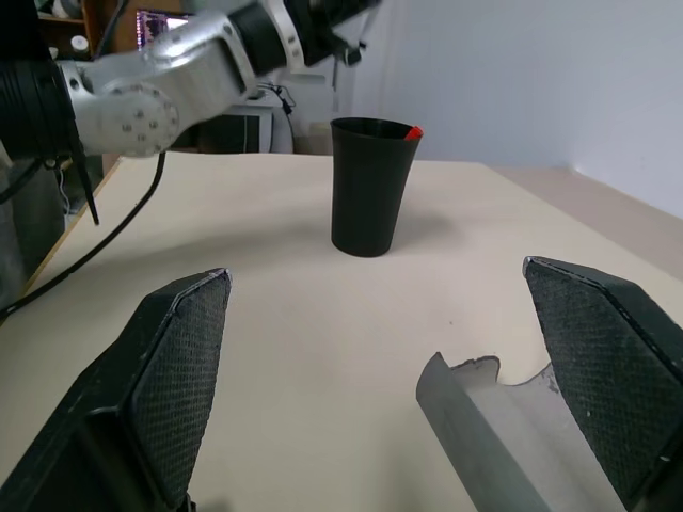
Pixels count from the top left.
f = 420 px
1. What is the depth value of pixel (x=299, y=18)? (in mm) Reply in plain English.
Somewhere near 301 mm.
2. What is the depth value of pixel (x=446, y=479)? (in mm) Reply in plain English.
Somewhere near 204 mm.
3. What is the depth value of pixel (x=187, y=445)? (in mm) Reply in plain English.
Somewhere near 72 mm.
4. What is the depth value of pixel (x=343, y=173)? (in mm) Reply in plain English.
Somewhere near 360 mm.
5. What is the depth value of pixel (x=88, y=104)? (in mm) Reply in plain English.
Somewhere near 262 mm.
